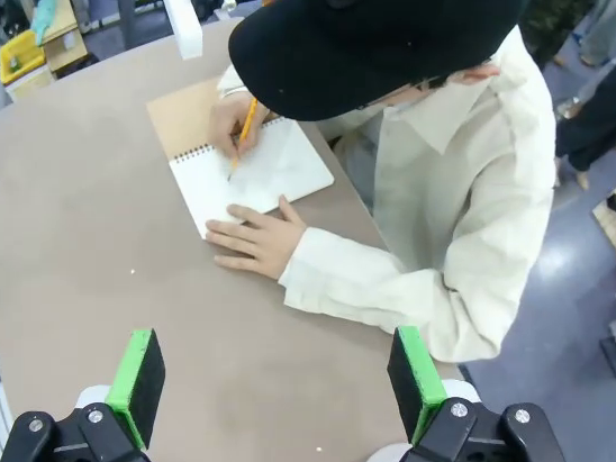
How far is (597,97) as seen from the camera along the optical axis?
1279 mm

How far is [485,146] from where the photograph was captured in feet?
1.465

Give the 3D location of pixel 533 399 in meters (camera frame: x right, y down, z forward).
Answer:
(0.885, 0.657, 1.340)

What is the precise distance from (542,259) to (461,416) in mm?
1800

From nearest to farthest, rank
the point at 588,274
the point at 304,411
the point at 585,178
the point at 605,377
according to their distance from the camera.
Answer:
the point at 304,411, the point at 605,377, the point at 588,274, the point at 585,178

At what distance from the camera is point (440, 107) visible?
46.5cm

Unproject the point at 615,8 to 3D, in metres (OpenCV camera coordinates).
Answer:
(1.913, -1.413, 1.748)

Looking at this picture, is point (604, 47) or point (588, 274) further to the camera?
point (604, 47)

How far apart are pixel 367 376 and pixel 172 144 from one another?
1.459 feet

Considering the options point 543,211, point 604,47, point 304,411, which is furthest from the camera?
point 604,47

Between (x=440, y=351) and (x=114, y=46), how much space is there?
2138mm

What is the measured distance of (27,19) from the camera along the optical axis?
1.650 metres

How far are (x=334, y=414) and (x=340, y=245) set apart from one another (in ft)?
0.691

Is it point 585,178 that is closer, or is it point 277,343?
point 277,343

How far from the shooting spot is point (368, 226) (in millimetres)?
578

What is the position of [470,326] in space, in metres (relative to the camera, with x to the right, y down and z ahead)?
(0.201, 0.117, 0.469)

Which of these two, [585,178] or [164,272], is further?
[585,178]

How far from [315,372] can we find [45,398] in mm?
370

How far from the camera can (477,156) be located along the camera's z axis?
18.09 inches

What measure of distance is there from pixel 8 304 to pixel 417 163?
0.636 meters

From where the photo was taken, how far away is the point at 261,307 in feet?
1.702

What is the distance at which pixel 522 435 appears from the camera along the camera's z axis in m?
0.083

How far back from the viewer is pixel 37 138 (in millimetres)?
597
